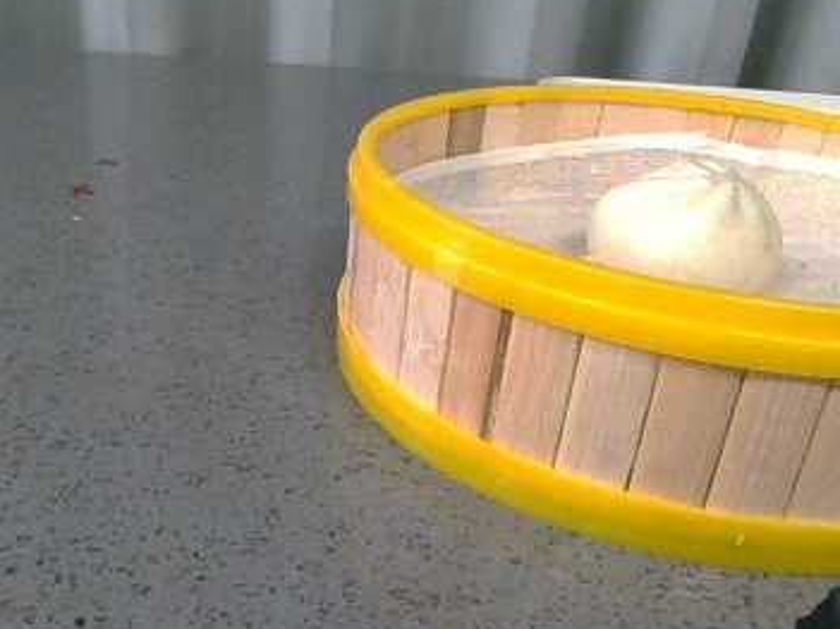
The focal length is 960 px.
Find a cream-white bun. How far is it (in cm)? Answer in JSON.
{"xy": [690, 221], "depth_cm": 28.0}
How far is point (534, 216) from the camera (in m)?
0.36
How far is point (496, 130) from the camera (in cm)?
37.0
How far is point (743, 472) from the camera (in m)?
0.22
